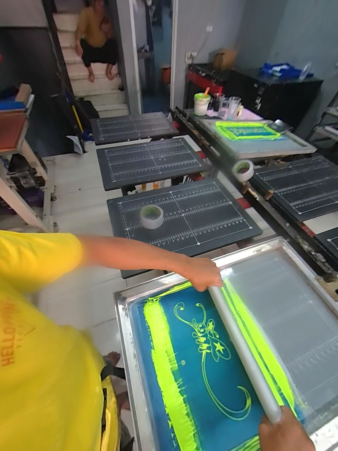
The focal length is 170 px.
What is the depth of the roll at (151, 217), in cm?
72.6
